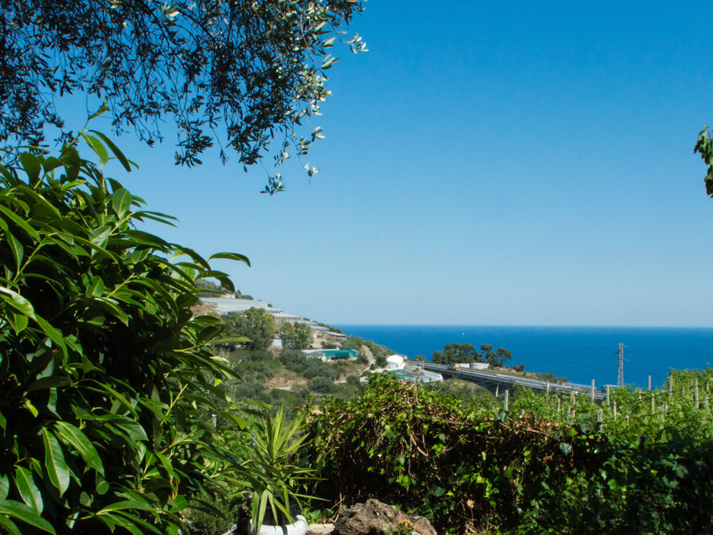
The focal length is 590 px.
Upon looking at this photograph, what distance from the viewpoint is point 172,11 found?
166 inches

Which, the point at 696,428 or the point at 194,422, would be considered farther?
the point at 696,428

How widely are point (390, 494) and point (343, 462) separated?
1.56 feet

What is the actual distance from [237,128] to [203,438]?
11.6 feet

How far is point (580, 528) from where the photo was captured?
12.9ft

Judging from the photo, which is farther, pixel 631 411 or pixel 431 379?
pixel 631 411

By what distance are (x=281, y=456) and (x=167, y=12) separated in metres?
3.33

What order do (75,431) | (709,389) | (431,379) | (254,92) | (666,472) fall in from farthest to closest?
(709,389) > (431,379) > (254,92) > (666,472) > (75,431)

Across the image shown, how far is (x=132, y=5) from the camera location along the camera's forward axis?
169 inches

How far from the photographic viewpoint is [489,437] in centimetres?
439

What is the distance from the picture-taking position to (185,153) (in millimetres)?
4607

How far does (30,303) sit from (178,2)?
4089 mm

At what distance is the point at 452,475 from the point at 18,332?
4.07 meters

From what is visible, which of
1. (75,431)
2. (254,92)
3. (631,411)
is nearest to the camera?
(75,431)

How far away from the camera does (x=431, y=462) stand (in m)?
4.61

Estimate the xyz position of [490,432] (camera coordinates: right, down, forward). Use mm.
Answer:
(981, 1212, 4374)

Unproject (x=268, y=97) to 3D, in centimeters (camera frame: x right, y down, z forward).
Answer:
(-70, -134, 459)

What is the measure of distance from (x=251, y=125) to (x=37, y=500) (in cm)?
388

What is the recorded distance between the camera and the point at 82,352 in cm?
110

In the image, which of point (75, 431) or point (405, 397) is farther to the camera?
point (405, 397)

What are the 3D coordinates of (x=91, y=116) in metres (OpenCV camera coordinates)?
(-0.59, -0.33, 1.28)

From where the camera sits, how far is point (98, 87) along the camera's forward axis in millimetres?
4628

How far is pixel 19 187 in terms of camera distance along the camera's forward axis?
43.3 inches
